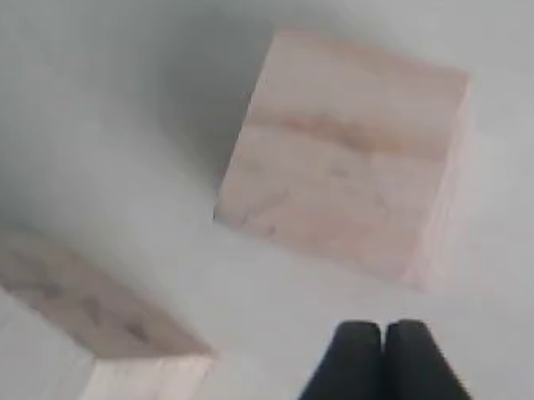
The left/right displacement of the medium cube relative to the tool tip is 7 mm left.
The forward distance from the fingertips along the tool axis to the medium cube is 99 mm.
